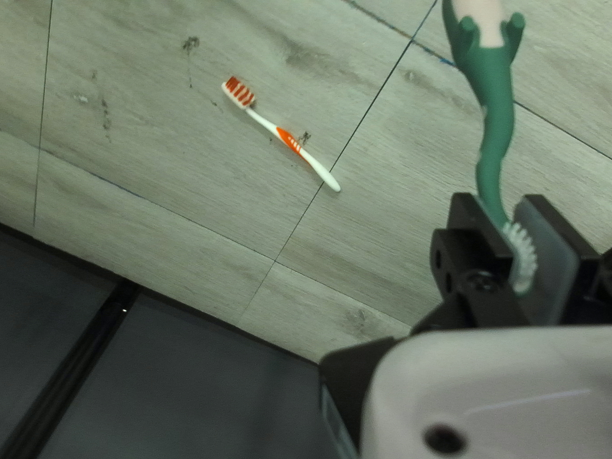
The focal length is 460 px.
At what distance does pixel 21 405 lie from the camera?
1.959 ft

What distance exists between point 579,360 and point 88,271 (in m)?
0.795

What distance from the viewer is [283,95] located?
441mm

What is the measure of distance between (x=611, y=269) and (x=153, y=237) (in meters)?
0.536

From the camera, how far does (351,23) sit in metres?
0.389

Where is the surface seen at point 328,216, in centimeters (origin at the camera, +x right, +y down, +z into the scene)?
(2.5, -1.5, 52.1)

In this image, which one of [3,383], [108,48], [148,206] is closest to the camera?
[108,48]

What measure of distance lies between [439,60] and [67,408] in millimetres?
618

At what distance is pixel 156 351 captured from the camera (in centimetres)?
70.3

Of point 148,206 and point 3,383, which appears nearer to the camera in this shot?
point 148,206

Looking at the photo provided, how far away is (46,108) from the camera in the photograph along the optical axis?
504 mm

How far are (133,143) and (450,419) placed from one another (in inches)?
19.87

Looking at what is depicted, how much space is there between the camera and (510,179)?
0.449m

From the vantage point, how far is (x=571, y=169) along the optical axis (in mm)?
430

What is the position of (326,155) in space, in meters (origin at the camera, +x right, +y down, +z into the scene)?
(0.021, -0.076, 0.472)

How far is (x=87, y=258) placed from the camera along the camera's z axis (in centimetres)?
64.6

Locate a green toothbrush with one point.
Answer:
(496, 128)

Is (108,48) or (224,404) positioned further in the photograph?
(224,404)
